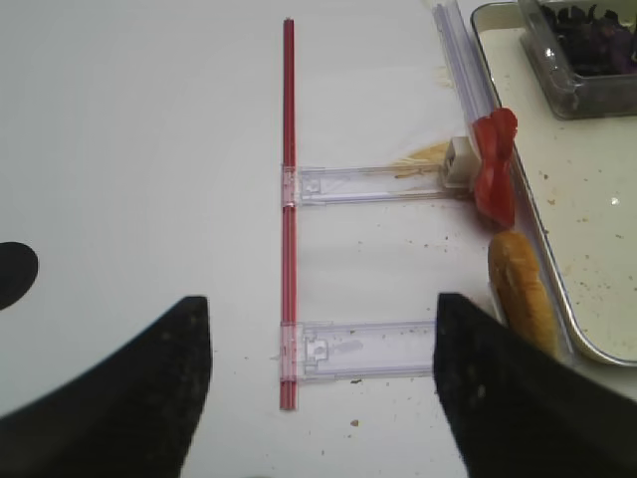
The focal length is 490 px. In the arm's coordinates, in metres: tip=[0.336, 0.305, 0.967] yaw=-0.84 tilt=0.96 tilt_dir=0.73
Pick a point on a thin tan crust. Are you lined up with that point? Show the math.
Thin tan crust: pixel (514, 269)
Spot straight below the gripper: (318, 455)
Error right in the image ≈ 0.105 m
Error up in the image ≈ 0.078 m
Image right, in the arm's axes = (cos(yaw), sin(yaw)) = (cos(-0.84), sin(-0.84)) = (0.667, -0.745)
Image up, in the arm's axes = (-sin(yaw), cos(yaw)) = (0.745, 0.667)
Move = error right × image right + error up × image up = 0.105 × (0.667, -0.745) + 0.078 × (0.745, 0.667) = (0.128, -0.026) m
Target = tip + move = (0.336, 0.305) + (0.128, -0.026) = (0.464, 0.279) m
Length of the move = √(0.128² + (-0.026)²) = 0.131 m
Lined up (within 0.02 m)? 0.131 ≥ 0.02, so no
